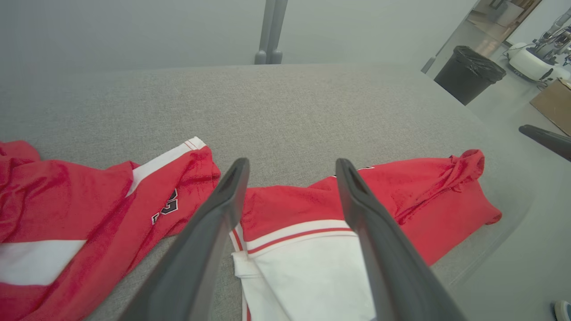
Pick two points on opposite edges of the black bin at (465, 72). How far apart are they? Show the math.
Actual size ≈ 24.0 cm
Endpoints: (449, 59), (485, 88)
Apparent size = √((485 - 449)² + (88 - 59)²) = 46 px
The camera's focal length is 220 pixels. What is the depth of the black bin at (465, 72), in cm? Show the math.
Distance = focal length · actual size / apparent size = 220 · 24.0 / 46 = 114.8 cm
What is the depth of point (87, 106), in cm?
29.4
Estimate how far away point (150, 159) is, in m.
0.261
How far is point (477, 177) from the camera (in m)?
0.352
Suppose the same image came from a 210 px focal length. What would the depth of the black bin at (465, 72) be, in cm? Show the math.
Distance = focal length · actual size / apparent size = 210 · 24.0 / 46 = 109.6 cm
